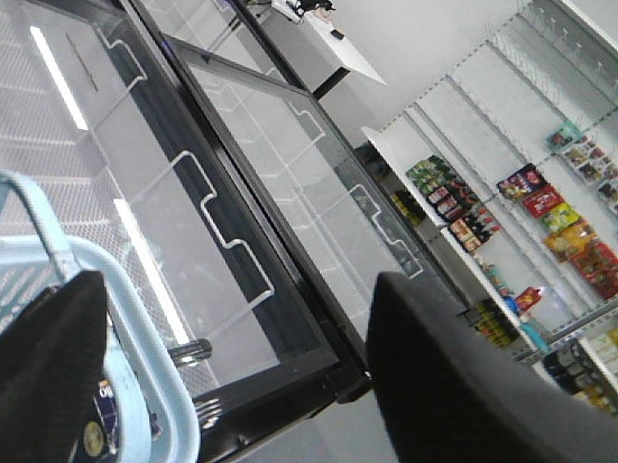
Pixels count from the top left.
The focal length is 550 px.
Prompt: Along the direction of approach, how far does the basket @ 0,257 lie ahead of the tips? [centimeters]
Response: 23.4

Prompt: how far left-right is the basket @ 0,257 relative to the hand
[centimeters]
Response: 16.4 left

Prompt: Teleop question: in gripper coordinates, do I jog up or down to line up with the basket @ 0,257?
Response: down

